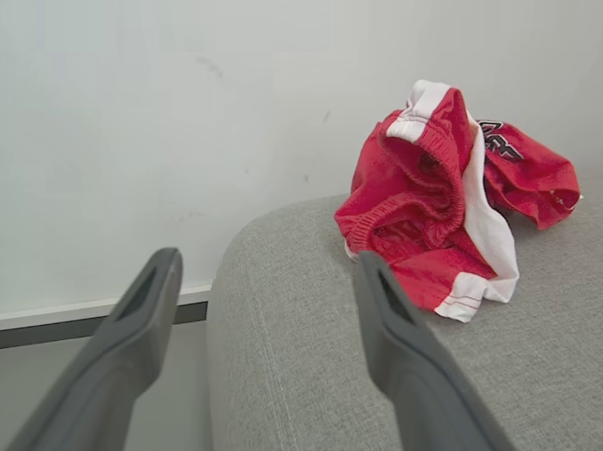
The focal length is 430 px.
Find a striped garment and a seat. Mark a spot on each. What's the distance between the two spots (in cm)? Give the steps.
Striped garment: pixel (443, 209), depth ~ 29.1 cm
Seat: pixel (594, 396), depth ~ 20.5 cm
Offset across the image ~ 10.5 cm
Depth offset = 29.1 - 20.5 = 8.6 cm
Straight-line distance = sqrt(offset across the image**2 + depth offset**2) = sqrt(10.5**2 + 8.6**2) = 13.6 cm
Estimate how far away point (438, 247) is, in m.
0.29
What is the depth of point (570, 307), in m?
0.25
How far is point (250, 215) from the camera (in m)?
0.69
